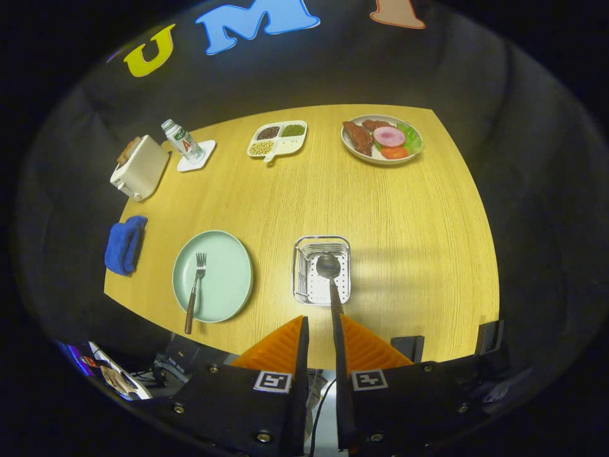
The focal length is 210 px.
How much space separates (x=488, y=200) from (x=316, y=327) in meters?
0.516

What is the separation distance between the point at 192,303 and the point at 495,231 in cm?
65.4

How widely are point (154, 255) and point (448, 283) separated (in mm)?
693

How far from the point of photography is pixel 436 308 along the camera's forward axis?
27.3 centimetres

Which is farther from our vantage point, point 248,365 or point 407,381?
point 248,365

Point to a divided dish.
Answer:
(278, 139)

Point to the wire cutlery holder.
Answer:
(315,289)

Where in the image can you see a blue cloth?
(124, 244)

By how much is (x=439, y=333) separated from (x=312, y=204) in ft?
1.224

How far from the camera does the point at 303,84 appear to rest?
1.652 feet

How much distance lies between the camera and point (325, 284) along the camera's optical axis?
12.80 inches

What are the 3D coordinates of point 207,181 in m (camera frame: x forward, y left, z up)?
(0.539, 0.281, 0.155)

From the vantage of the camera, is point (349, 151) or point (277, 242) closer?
point (277, 242)

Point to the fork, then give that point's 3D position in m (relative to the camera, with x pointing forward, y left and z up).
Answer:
(195, 289), at (0.368, 0.225, -0.138)

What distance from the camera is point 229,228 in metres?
0.443

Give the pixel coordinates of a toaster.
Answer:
(139, 167)

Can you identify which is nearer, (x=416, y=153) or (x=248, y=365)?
(x=248, y=365)

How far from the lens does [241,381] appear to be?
0.059 m

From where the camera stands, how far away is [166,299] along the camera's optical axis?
1.300 feet

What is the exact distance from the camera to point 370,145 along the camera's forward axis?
436 mm

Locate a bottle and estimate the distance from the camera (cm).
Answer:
[183, 141], 49.6 cm

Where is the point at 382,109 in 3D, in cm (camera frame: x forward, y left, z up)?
(53.4, -24.3, 44.7)

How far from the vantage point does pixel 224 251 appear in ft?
1.342
